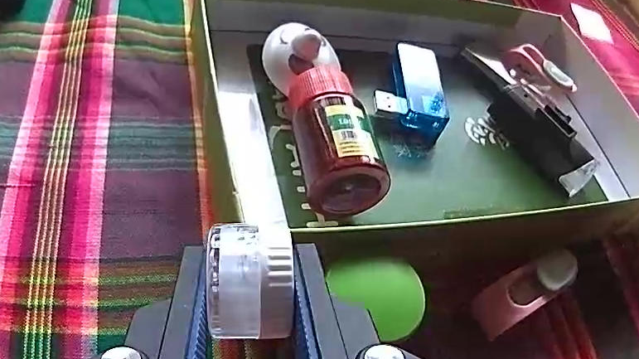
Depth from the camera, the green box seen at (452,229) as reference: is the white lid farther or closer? Closer
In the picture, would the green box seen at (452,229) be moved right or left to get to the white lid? Left
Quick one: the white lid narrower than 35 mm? Yes
